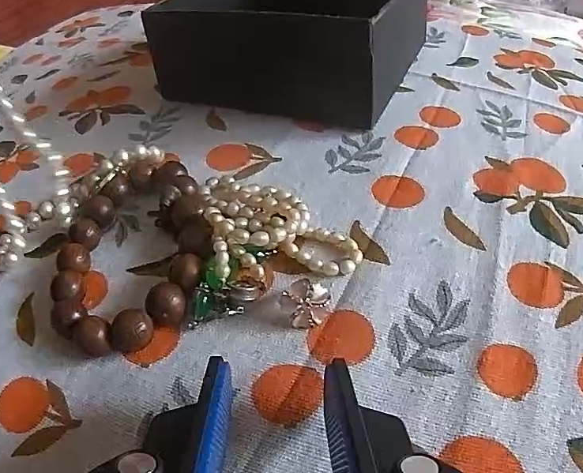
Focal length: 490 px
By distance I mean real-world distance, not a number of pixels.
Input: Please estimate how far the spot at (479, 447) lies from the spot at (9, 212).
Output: Looks like 0.217 meters.
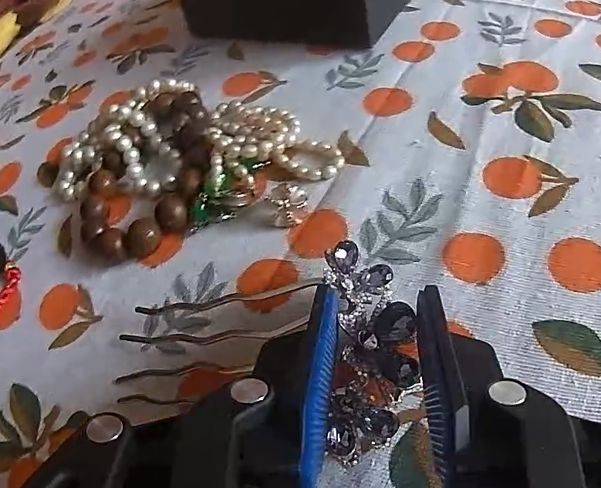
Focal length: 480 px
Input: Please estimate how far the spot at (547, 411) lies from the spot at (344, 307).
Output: Looks like 0.064 meters.
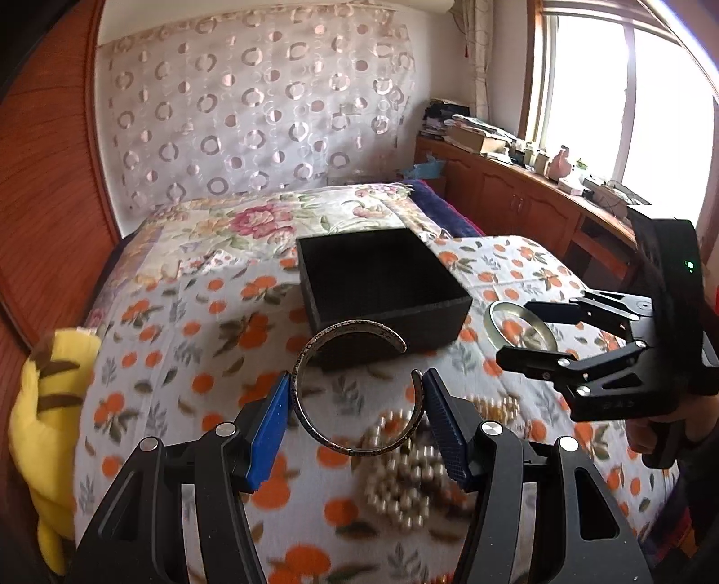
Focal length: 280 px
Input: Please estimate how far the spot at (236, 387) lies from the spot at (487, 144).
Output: Looks like 1.861 meters.
